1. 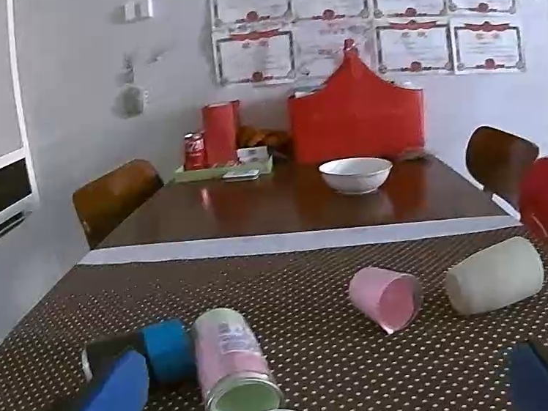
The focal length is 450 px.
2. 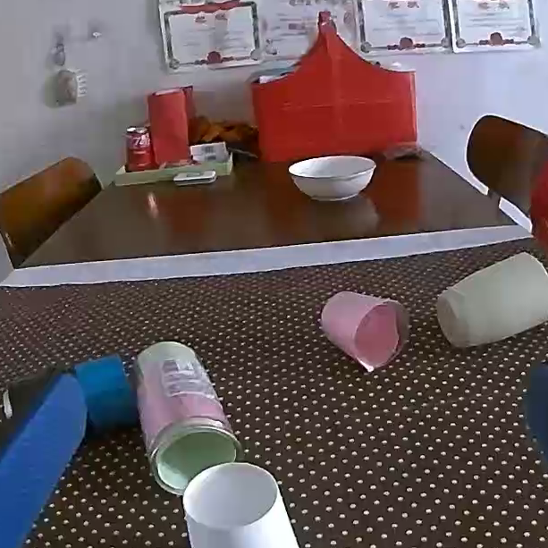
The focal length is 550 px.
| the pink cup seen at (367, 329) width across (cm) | 9 |
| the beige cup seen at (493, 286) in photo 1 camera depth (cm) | 50 |
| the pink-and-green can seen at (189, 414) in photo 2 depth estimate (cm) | 38 |
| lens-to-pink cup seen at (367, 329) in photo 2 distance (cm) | 52 |
